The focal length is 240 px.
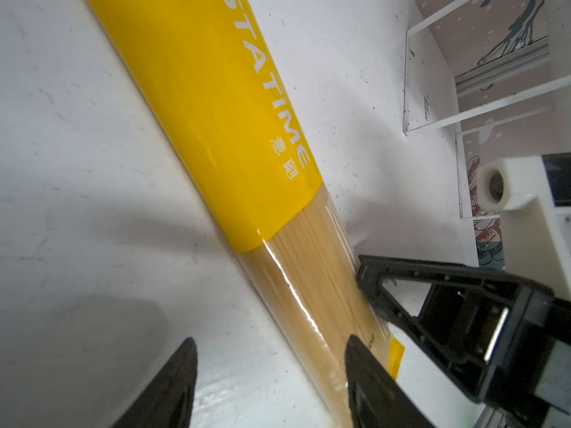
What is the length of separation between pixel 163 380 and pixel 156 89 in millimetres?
100

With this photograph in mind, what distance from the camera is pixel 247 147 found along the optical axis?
0.367 ft

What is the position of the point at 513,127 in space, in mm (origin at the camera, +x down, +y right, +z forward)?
(-204, 572, 642)

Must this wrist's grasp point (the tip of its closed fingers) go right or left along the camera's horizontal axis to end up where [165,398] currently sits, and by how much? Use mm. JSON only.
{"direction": "left", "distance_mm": 27}

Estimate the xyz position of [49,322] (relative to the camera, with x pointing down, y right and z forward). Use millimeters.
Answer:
(34, -79, 76)

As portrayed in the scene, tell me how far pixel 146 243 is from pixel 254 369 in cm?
8.5

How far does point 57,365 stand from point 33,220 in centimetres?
4.6

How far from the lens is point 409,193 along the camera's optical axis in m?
0.328

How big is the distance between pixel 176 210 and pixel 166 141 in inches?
1.22

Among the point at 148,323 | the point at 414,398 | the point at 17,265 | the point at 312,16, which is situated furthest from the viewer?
the point at 414,398

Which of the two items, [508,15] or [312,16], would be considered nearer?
[312,16]

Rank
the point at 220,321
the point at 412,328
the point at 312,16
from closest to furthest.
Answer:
the point at 220,321 → the point at 412,328 → the point at 312,16

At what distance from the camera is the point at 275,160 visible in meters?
0.122

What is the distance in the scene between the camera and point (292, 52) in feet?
0.609

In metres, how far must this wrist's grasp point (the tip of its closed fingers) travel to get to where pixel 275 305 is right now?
0.035

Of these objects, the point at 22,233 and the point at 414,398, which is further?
the point at 414,398

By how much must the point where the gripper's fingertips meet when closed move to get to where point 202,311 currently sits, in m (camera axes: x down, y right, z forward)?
(-0.005, -0.033, 0.019)

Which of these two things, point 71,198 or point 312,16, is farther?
point 312,16

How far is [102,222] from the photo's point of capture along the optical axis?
8.8 centimetres

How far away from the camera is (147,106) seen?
105mm

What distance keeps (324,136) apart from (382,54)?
0.673 ft

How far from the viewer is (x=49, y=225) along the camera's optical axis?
77 millimetres

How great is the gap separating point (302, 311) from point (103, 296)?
9.0 centimetres

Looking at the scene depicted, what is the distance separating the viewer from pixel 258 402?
0.427 ft

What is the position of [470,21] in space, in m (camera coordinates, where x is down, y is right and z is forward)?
(-0.410, 0.418, 0.568)

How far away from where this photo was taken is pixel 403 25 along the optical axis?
41.0cm

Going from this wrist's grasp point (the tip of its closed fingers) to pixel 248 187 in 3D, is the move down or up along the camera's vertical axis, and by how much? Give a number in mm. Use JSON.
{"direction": "up", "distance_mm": 61}
